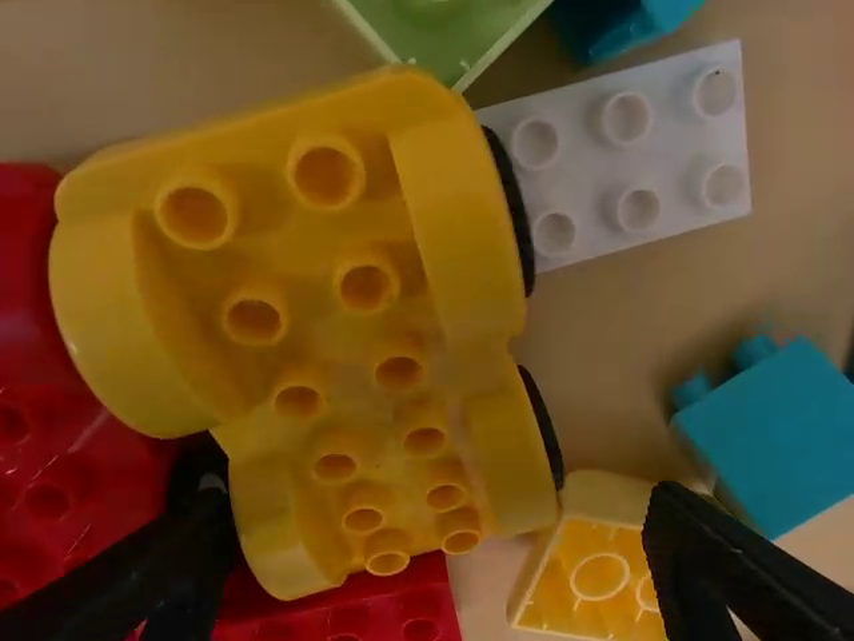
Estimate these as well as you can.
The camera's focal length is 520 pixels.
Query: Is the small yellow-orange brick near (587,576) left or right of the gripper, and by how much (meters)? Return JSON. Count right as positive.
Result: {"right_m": 0.032}
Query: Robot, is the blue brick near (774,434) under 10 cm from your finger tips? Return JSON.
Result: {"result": true}
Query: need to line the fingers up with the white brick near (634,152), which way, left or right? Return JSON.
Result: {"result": "right"}
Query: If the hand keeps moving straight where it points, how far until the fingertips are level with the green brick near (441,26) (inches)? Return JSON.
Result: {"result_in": 0.8}
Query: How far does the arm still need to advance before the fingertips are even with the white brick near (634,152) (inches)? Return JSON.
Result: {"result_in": 1.2}
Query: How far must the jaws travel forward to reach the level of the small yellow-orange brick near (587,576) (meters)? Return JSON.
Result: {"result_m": 0.008}
